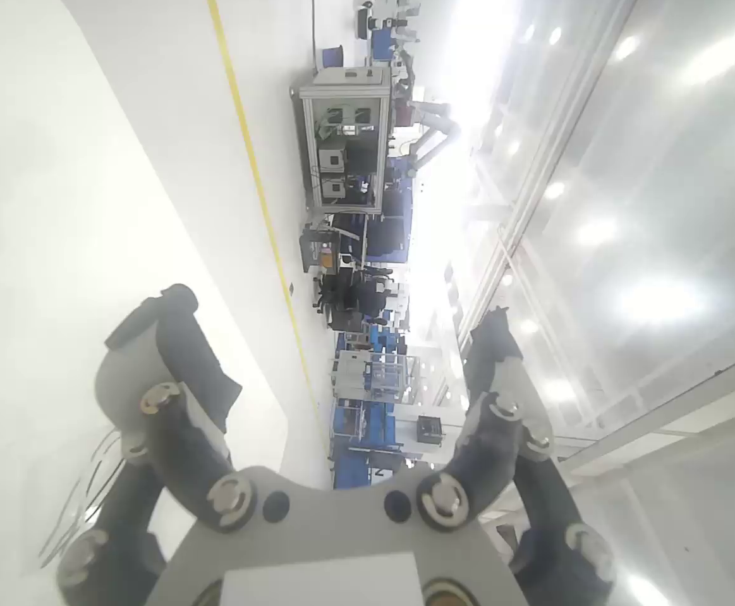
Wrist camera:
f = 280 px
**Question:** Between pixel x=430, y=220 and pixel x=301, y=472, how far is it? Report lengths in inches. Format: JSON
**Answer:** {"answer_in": 188}

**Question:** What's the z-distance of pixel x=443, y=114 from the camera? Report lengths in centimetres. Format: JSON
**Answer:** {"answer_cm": 332}

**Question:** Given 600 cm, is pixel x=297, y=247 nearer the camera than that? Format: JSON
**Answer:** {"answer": true}

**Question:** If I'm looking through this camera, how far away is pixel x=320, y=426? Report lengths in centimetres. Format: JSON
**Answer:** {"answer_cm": 487}

